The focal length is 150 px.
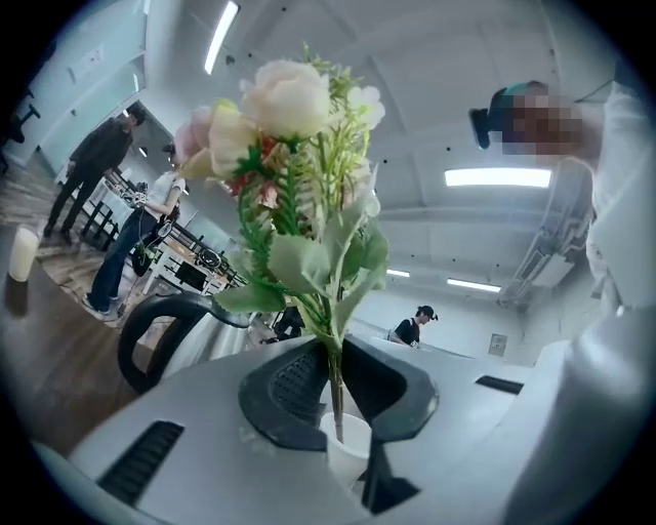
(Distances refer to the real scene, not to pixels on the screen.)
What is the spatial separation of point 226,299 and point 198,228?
699.5 cm

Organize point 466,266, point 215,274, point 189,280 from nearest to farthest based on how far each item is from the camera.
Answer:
point 215,274 → point 189,280 → point 466,266

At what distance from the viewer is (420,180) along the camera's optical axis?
2.266 meters

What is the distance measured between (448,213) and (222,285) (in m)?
3.872

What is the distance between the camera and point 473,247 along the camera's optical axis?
2.588m

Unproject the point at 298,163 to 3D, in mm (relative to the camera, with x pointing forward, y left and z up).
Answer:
(86, 20, 60)

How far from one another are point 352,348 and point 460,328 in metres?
4.961

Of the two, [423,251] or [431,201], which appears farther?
[423,251]

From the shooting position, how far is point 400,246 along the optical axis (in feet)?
12.432

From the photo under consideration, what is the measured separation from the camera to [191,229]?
15.150 ft

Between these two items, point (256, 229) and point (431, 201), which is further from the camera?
point (431, 201)

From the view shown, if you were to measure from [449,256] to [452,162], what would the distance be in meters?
2.211

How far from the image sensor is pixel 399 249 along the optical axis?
390.0 centimetres

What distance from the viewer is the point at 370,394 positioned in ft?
0.240

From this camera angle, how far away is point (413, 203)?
2.695m

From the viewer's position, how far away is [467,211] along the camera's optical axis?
2.126 meters

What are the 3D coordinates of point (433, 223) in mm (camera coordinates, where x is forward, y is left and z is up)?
(2744, -2044, 754)

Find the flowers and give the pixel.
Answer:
(297,154)
